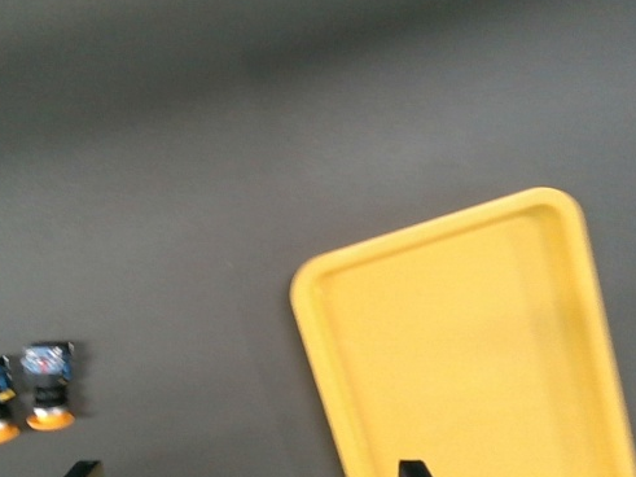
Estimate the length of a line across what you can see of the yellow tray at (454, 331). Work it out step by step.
Physical size ≈ 26.8 cm
Edge pixels: (331, 431), (609, 343)
Size in pixels = √((609 - 331)² + (431 - 343)²) = 292 px
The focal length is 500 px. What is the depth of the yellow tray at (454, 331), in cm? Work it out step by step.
Depth = focal length · physical size / size in pixels = 500 · 26.8 / 292 = 45.9 cm
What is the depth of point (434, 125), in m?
0.453
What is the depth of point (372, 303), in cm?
47.5
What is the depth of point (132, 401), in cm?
49.2
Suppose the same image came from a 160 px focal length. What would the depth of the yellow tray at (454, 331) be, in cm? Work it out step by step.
Depth = focal length · physical size / size in pixels = 160 · 26.8 / 292 = 14.7 cm
